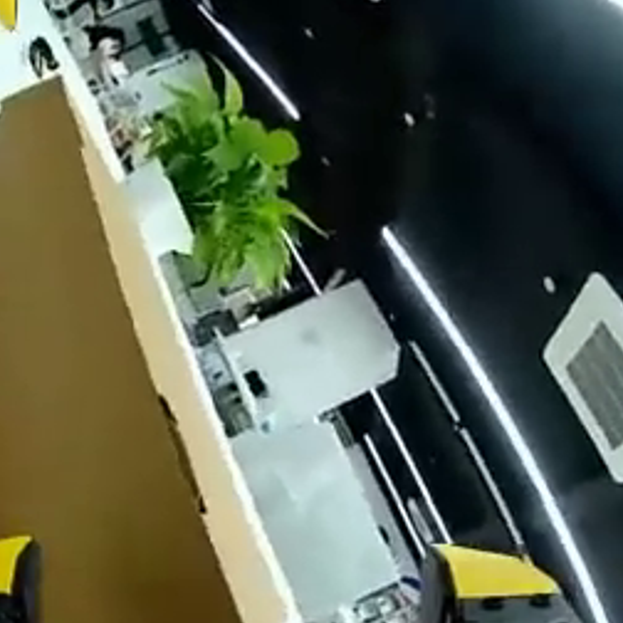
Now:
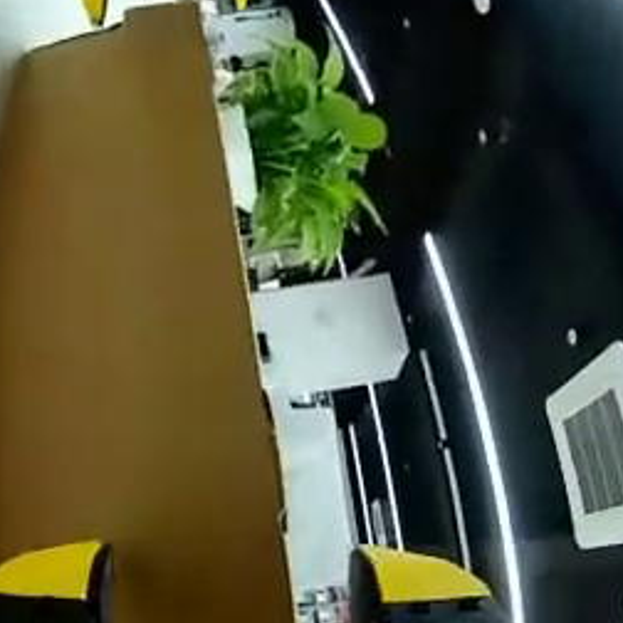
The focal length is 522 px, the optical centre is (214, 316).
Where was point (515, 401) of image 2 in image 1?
[513, 363]
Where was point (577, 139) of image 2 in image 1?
[500, 95]
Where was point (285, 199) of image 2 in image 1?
[219, 232]
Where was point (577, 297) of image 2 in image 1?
[544, 246]
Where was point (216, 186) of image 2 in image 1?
[93, 230]
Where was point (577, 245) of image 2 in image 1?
[529, 196]
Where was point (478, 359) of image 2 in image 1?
[466, 334]
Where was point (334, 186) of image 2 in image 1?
[265, 208]
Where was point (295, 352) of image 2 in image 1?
[291, 379]
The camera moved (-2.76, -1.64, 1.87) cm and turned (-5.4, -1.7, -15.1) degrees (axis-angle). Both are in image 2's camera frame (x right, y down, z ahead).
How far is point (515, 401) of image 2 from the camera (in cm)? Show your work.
Same point in image 1: (513, 363)
Lens distortion: too large to triangulate
Estimated depth ≈ 319.6 cm
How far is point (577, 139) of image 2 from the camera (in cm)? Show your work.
Same point in image 1: (500, 95)
Lens distortion: too large to triangulate
Estimated depth ≈ 214.9 cm
